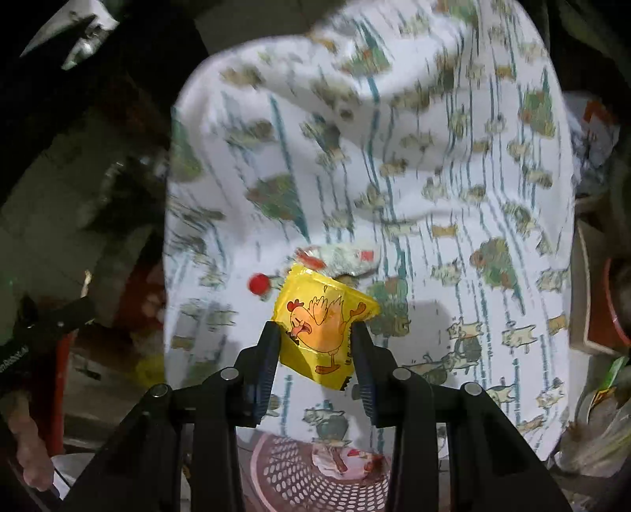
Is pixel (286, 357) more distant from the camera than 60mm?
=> Yes
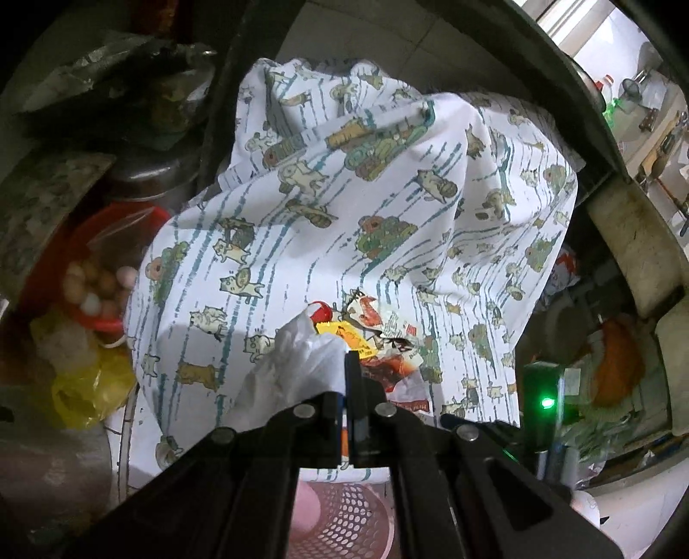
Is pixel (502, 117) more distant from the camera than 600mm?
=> No
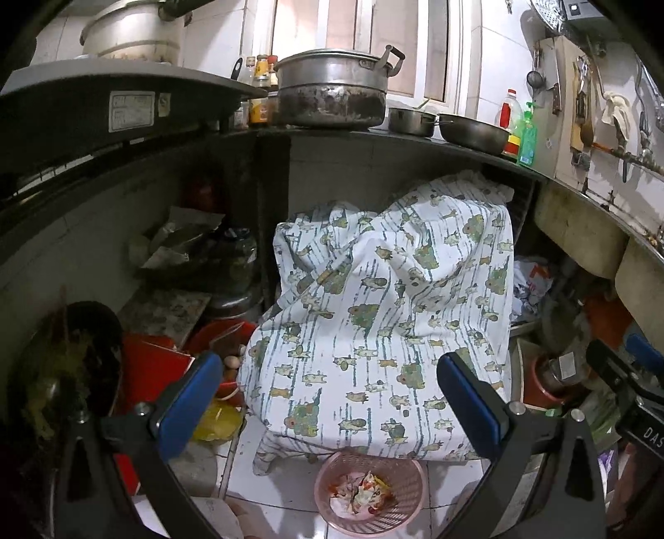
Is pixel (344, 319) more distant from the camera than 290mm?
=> Yes
